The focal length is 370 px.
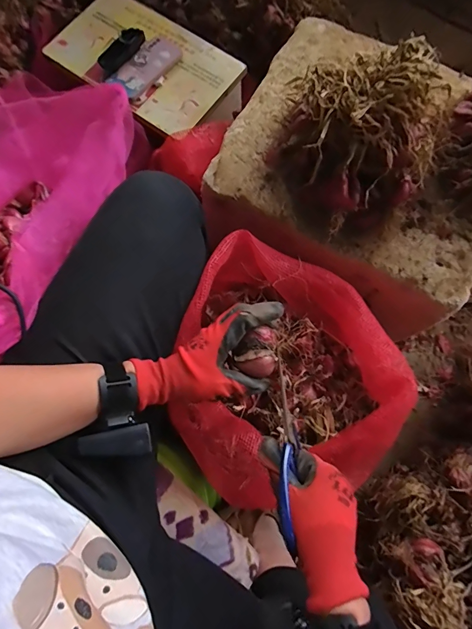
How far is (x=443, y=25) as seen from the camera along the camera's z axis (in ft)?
3.585

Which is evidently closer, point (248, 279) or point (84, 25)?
point (248, 279)

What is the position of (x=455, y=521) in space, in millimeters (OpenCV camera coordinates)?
(380, 359, 642)

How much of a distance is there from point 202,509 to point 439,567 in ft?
1.441

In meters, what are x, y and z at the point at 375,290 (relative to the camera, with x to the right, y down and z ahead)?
(0.228, -0.039, 0.607)

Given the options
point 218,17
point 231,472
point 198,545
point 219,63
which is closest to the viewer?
point 198,545

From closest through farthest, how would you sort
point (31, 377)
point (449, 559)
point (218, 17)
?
point (31, 377) < point (449, 559) < point (218, 17)

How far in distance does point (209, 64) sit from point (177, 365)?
711 millimetres

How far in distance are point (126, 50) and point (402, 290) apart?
735 mm

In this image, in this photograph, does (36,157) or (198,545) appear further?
(36,157)

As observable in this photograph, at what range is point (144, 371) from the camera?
0.382 metres

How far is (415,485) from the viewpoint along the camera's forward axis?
2.140 ft

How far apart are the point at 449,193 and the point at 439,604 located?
641mm

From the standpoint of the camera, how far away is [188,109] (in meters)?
0.759

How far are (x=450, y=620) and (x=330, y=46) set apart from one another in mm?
967

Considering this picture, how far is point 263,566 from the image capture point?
53.3cm

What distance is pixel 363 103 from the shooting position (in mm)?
431

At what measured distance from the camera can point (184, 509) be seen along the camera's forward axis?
0.470m

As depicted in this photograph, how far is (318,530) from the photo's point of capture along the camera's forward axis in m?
0.327

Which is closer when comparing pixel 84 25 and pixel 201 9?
pixel 84 25

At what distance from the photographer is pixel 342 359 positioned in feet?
1.974

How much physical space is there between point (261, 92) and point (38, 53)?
580mm

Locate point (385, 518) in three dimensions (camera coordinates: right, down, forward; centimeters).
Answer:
(26.8, 36.6, 66.3)
